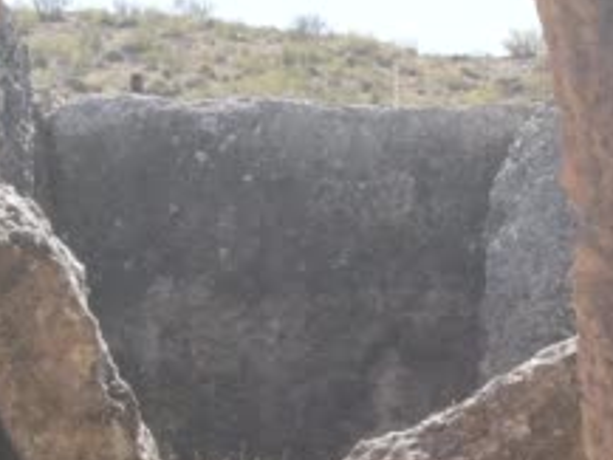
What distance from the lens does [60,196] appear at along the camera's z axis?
11127mm

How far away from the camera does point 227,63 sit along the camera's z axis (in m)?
19.8

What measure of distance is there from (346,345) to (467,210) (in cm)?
89

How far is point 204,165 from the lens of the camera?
1125cm

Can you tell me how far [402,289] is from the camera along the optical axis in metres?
10.9

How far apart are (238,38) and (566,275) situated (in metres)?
11.4

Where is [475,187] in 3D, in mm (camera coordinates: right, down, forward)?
(837, -209, 11040)

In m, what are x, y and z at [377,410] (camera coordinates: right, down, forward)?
(0.34, 0.87, 10.78)

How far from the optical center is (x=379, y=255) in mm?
10984

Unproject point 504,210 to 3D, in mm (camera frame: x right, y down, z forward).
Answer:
(941, -94, 10646)

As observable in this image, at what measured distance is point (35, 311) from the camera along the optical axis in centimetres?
766

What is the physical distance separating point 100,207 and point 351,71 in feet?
29.2

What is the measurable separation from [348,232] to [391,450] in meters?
3.16

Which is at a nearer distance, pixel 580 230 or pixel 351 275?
pixel 580 230

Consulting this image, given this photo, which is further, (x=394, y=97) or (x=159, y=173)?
(x=394, y=97)

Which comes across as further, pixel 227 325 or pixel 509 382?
pixel 227 325

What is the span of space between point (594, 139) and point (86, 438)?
285 centimetres

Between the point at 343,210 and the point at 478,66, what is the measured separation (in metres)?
8.84

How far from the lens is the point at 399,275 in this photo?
10.9 m

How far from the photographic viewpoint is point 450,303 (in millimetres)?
10870

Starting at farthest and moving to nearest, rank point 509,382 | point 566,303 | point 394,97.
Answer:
1. point 394,97
2. point 566,303
3. point 509,382

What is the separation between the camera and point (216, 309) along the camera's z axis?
11.0 meters

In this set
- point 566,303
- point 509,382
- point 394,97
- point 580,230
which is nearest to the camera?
point 580,230
